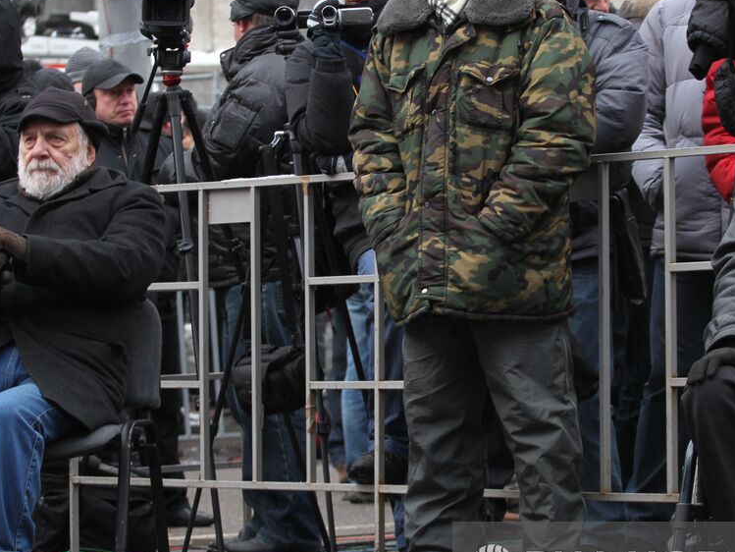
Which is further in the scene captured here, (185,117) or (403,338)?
(185,117)

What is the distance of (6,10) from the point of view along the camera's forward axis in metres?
18.1

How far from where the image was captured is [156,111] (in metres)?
17.5

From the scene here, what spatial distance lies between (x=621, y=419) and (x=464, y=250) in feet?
10.6

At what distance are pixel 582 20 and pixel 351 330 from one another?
1375 millimetres

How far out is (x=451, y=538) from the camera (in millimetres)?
14216

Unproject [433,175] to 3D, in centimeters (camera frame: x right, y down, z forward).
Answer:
(21, -32, 1374)

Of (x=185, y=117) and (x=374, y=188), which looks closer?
(x=374, y=188)

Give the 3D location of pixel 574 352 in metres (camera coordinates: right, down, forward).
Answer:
(0.67, 0.25, 14.22)

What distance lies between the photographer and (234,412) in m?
19.5

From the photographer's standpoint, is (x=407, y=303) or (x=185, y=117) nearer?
(x=407, y=303)

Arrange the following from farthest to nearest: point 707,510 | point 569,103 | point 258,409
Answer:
point 258,409, point 569,103, point 707,510

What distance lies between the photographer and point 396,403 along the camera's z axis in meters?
15.9

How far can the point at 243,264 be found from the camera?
16872 millimetres

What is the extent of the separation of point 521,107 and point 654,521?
2.46 metres

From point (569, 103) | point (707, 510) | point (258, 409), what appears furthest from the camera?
point (258, 409)

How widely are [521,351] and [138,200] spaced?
1642mm

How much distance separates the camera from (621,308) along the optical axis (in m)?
15.6

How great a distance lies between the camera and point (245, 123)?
17.2 m

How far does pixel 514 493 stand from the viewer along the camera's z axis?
14.6m

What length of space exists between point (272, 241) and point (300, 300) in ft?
0.81

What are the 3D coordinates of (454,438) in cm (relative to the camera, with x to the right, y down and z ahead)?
(28, 53, 1418)

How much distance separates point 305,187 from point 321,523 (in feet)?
4.18
